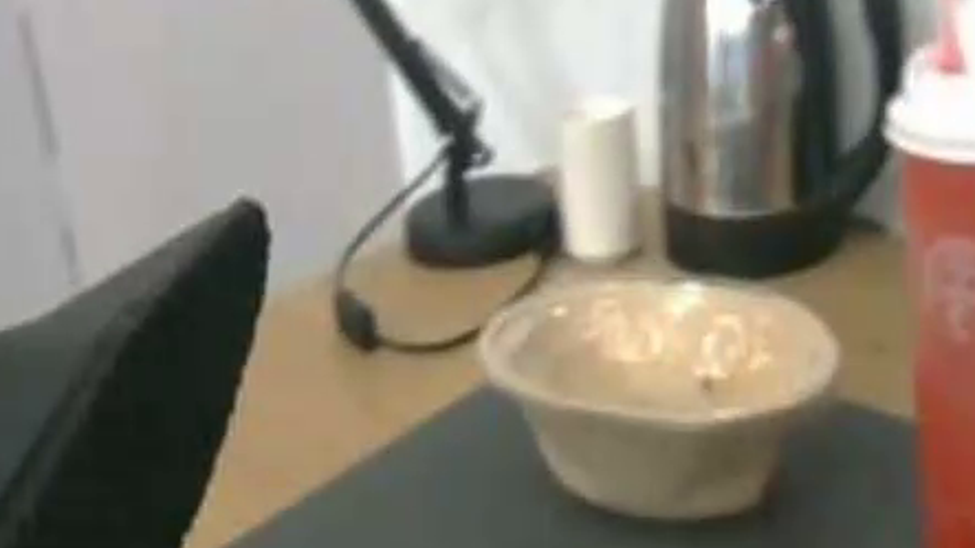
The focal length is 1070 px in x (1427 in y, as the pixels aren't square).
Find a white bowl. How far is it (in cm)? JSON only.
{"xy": [623, 355], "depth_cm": 67.4}
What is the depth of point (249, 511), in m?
0.654
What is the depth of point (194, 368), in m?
0.101
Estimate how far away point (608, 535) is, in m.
0.594
